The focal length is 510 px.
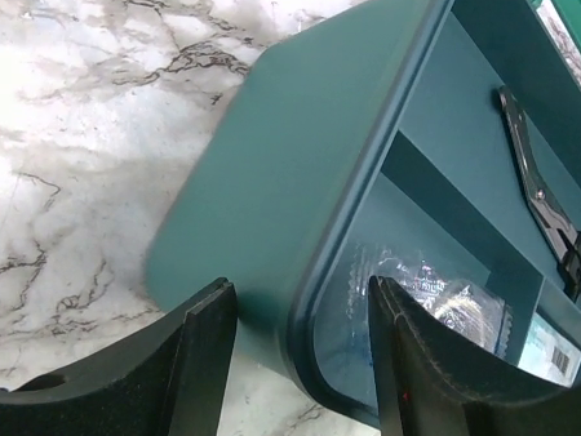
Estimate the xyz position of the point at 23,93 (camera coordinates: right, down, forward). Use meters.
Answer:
(-0.103, -0.048, 0.203)

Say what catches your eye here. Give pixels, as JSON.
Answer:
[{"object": "clear wrapped packet", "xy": [451, 302]}, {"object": "metal scissor-handled instrument", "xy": [548, 191]}]

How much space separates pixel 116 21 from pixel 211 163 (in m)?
0.07

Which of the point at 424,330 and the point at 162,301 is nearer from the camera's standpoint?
the point at 424,330

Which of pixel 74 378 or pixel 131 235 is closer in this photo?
pixel 74 378

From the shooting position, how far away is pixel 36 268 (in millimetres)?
208

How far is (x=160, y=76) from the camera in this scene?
9.18 inches

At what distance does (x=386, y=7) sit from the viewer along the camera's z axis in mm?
167

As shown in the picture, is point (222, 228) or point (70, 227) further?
point (70, 227)

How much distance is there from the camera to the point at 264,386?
270 millimetres

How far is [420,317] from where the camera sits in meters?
0.11

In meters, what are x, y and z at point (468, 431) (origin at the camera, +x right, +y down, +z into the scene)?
(0.019, 0.023, 0.052)

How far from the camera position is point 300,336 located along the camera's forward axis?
123 mm

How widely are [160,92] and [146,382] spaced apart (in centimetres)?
17.9

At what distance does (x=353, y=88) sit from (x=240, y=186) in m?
0.06

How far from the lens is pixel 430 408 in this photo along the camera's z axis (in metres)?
0.07

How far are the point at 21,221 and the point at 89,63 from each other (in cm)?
7.0

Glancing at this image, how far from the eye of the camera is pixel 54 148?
0.21 meters
